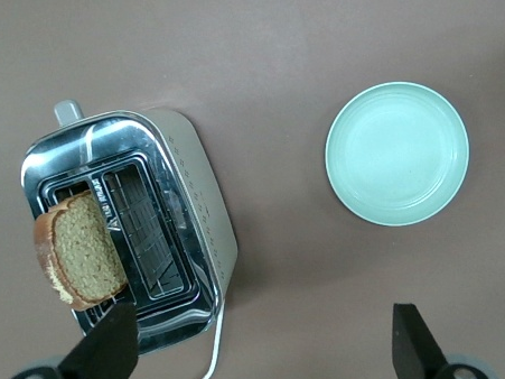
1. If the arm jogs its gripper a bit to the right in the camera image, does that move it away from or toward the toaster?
away from
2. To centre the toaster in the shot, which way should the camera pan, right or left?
left
